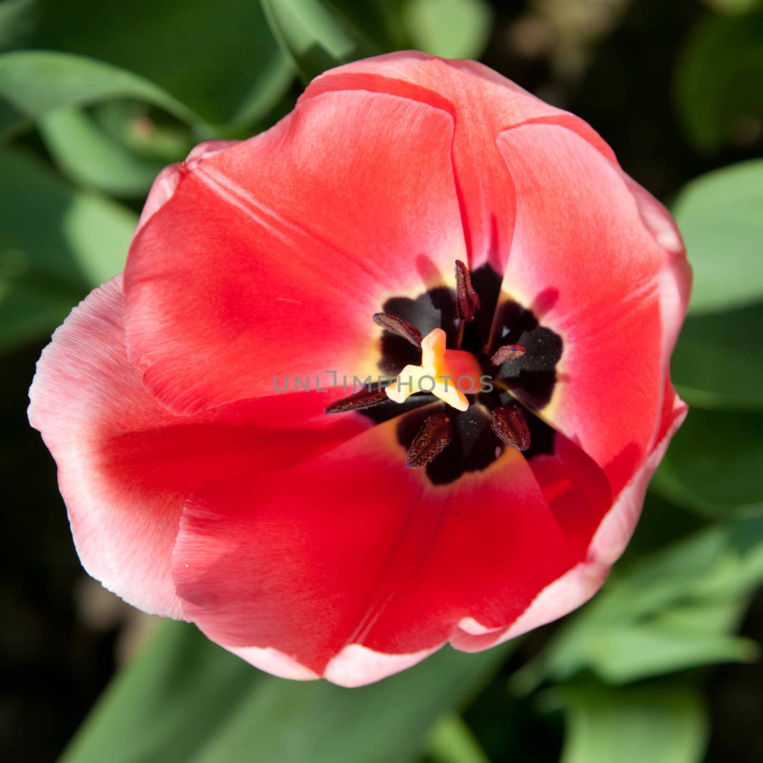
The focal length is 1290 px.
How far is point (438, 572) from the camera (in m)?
0.156
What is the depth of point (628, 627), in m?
0.206
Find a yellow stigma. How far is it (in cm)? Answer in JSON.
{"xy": [438, 374], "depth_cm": 15.5}
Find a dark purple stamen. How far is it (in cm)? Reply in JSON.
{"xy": [358, 401], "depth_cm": 16.6}
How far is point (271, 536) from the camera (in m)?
0.157
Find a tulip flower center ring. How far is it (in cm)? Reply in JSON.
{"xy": [463, 376], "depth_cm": 16.3}
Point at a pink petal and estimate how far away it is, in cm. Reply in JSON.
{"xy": [366, 558], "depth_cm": 15.8}
